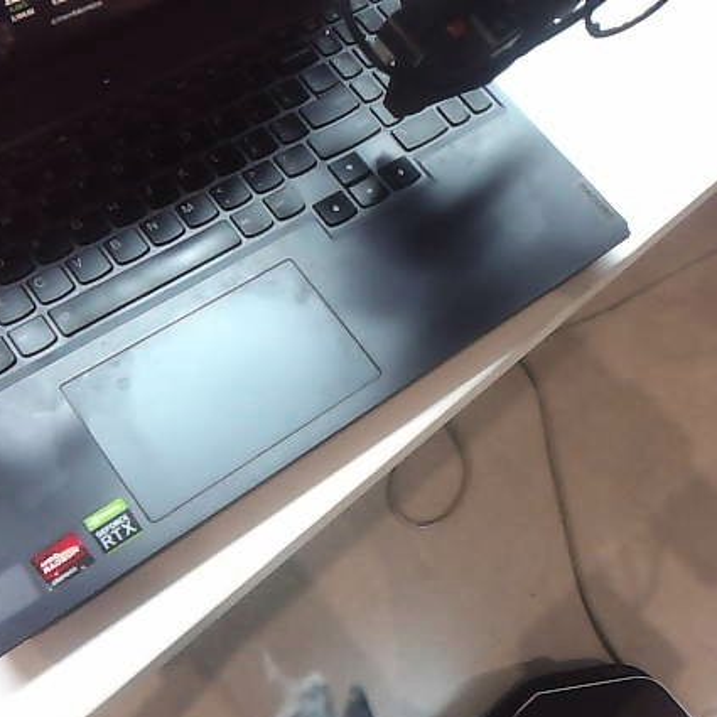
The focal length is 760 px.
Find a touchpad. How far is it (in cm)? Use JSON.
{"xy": [199, 397], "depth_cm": 34.2}
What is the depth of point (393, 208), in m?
0.39
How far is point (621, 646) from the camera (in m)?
1.07
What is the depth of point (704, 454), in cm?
120.1
